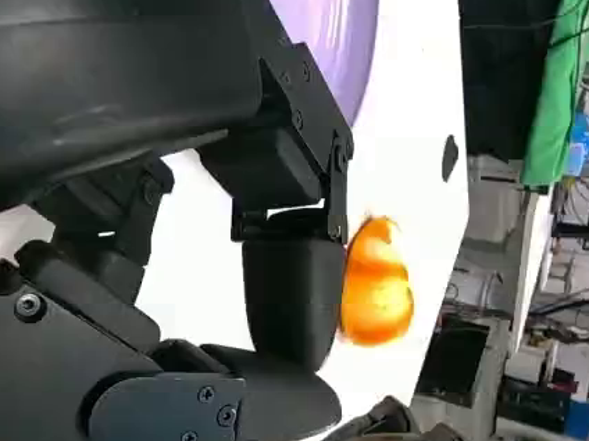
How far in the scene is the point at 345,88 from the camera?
331 mm

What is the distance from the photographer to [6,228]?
17.0 cm

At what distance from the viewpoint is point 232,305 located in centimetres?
28.3

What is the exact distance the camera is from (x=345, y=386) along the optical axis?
0.45 metres
